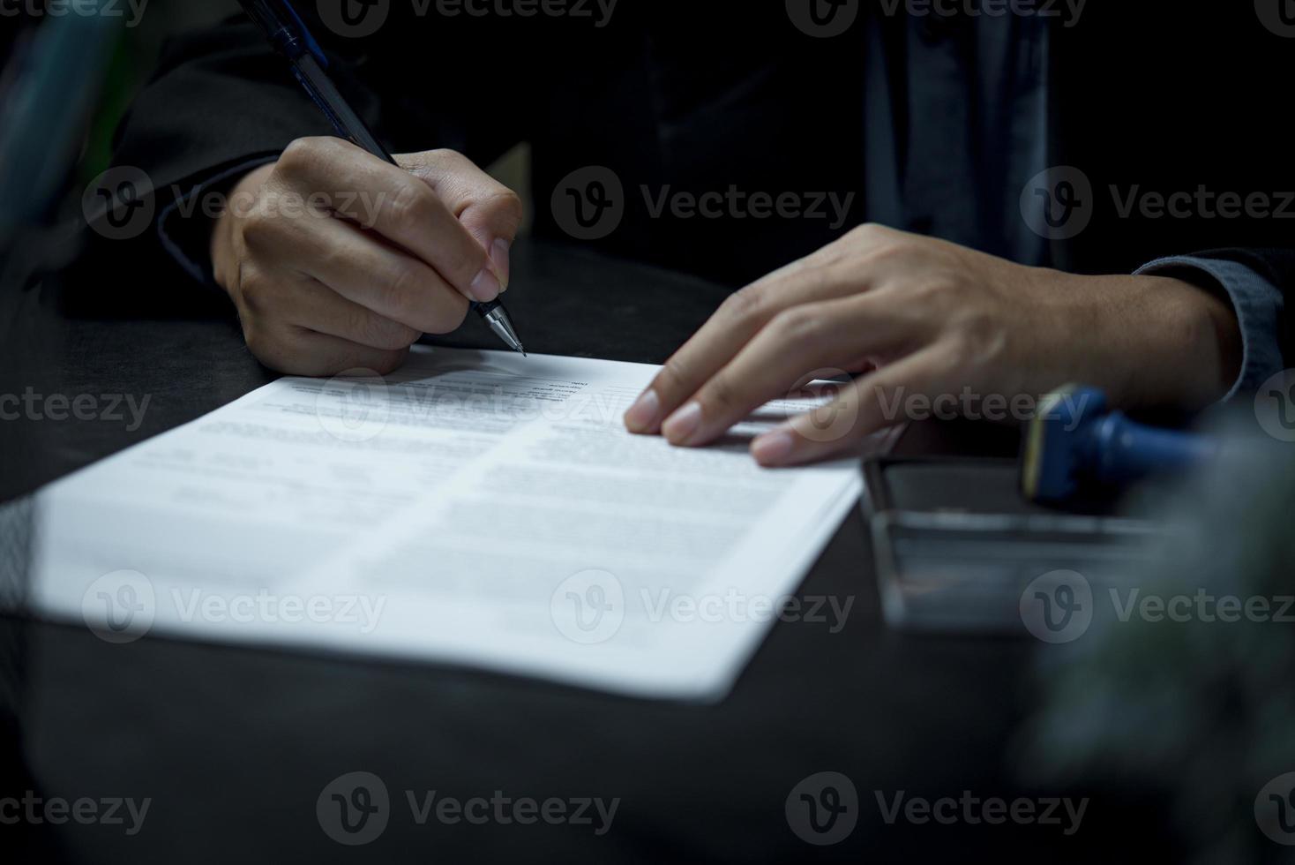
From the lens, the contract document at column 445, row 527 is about 43.7 cm away.
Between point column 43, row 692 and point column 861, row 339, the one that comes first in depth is point column 43, row 692.
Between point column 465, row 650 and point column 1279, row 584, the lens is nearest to point column 1279, row 584.
